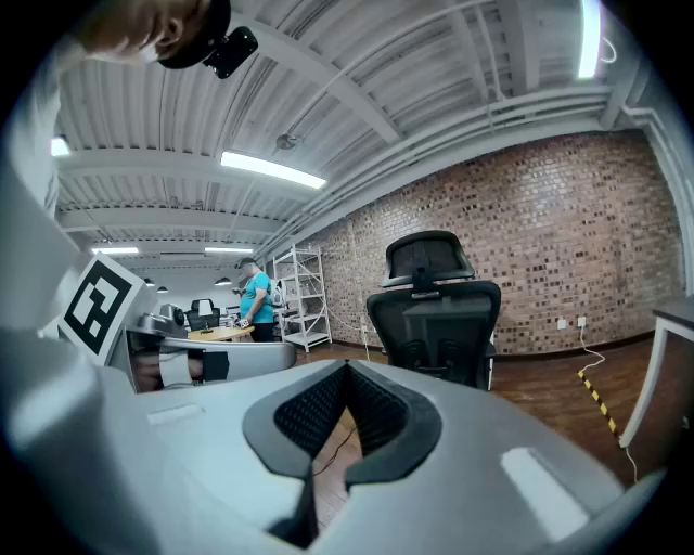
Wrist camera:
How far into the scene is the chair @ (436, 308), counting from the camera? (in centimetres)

55.0 centimetres, roughly.

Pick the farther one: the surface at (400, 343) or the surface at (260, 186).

The surface at (260, 186) is further away.

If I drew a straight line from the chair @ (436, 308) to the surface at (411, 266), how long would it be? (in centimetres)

It's about 18.1 centimetres.

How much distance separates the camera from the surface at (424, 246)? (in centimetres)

I'd say 54.7 centimetres.

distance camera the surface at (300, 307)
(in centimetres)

The depth is 283.3 centimetres.

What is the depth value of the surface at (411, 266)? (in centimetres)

It's 57.2 centimetres away.

